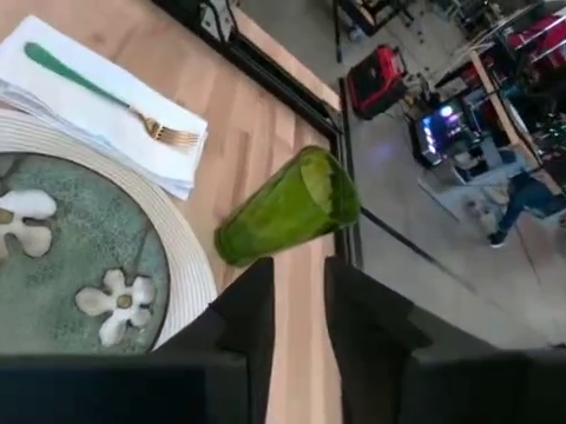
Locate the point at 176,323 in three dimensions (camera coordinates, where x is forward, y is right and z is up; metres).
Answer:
(0.373, -0.106, -0.110)

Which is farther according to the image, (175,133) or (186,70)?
(186,70)

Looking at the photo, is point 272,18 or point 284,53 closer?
point 284,53

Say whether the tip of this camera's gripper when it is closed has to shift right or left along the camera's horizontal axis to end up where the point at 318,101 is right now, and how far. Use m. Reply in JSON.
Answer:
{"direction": "right", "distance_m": 0.069}

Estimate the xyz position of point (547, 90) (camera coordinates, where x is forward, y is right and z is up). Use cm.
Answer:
(369.5, 246.3, 113.8)

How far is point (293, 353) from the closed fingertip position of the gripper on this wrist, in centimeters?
38.8

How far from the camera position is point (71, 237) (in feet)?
1.066

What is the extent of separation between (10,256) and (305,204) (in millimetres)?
253

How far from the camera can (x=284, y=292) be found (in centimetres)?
50.4

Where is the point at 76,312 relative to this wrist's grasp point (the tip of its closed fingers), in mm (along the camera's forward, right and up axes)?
(191, -172, -63)

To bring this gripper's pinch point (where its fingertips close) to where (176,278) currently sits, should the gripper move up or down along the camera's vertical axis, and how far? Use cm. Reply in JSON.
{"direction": "down", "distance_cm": 5.0}

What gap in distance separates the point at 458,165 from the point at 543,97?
0.925 meters

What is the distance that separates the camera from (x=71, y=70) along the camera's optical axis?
408mm

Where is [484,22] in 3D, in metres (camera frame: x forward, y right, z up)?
(4.359, 2.224, 2.099)

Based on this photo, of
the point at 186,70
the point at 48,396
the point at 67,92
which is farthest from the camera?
the point at 186,70

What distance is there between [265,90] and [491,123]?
3.590 m

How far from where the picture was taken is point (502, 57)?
4.024 metres

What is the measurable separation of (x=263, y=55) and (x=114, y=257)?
51.9 cm

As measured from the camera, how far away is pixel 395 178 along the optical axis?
324.0 cm

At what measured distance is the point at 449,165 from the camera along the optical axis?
12.899 feet

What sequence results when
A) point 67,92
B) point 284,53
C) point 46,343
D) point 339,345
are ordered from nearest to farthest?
point 339,345 → point 46,343 → point 67,92 → point 284,53

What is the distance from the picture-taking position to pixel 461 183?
12.901 ft

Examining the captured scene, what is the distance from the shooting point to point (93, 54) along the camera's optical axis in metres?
0.437

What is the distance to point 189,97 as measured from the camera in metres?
0.548

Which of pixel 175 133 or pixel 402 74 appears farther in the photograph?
pixel 402 74

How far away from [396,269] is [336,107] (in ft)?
6.031

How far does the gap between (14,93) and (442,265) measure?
3121 mm
